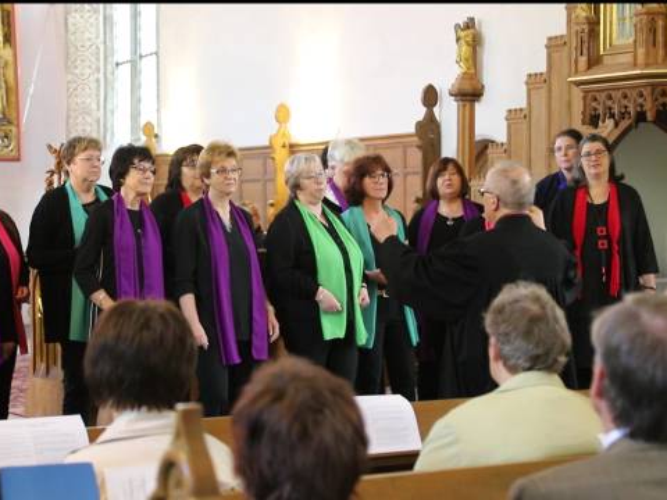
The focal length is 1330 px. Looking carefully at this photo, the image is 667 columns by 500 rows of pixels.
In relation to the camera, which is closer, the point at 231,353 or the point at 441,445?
the point at 441,445

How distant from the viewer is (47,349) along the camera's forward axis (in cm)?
712

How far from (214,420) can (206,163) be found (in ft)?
5.89

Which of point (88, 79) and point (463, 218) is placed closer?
point (463, 218)

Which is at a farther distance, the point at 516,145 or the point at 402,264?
the point at 516,145

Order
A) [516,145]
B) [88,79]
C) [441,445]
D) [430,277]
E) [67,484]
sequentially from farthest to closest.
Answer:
[88,79]
[516,145]
[430,277]
[441,445]
[67,484]

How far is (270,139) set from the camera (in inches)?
575

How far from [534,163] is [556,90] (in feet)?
1.88

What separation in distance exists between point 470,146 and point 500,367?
7.43 meters

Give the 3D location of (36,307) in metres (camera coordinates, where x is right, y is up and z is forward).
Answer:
(-1.57, -0.31, 7.06)

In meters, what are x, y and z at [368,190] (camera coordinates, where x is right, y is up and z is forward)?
(0.16, 0.27, 6.01)

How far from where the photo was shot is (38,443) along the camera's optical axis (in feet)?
11.4

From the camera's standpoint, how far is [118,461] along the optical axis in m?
2.72

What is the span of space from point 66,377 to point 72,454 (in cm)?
296

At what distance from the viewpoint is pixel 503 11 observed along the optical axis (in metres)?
11.6

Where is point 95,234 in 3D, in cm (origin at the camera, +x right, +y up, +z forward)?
(-98, 7, 545)

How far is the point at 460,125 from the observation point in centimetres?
1077

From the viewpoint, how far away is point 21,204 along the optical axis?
15.4 meters

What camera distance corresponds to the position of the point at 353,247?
5.85 meters

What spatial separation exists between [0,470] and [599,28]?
255 inches

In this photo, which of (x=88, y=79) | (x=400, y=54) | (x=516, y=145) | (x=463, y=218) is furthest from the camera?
(x=88, y=79)

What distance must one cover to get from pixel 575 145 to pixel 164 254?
2.24 metres

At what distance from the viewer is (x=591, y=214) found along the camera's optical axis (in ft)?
20.8
